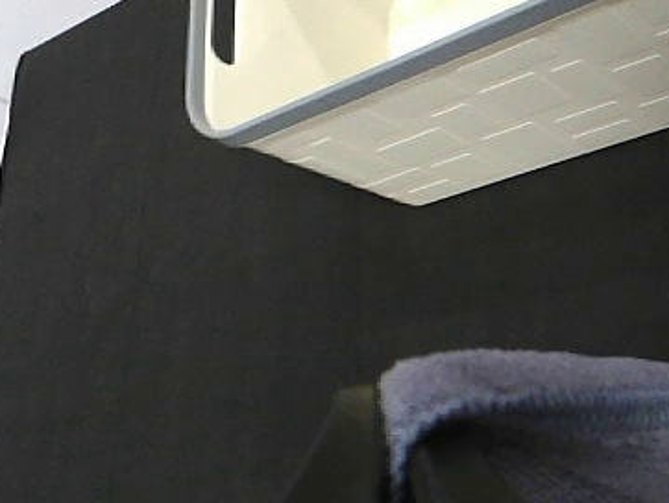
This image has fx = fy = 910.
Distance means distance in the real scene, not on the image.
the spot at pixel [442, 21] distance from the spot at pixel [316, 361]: 30.2 cm
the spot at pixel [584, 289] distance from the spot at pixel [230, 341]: 34.4 cm
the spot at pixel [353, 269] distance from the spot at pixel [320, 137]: 18.2 cm
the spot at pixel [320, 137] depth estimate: 59.2 cm
